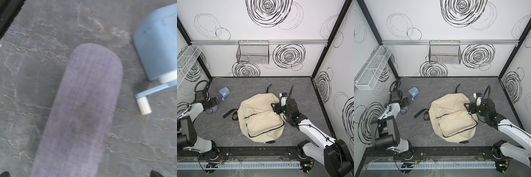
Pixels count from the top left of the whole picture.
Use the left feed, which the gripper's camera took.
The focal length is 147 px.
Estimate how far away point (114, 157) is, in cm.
17.4
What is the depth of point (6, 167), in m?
0.160
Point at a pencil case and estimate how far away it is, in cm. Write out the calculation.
Location: (77, 124)
Edge pixels: (48, 119), (105, 136)
Span in the image = √((105 − 48)² + (136 − 119)²) = 59 px
Actual span ≈ 5.8 cm
Depth = focal length × actual span ÷ span in the image = 147 × 5.8 ÷ 59 = 14.5 cm
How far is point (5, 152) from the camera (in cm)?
16.2
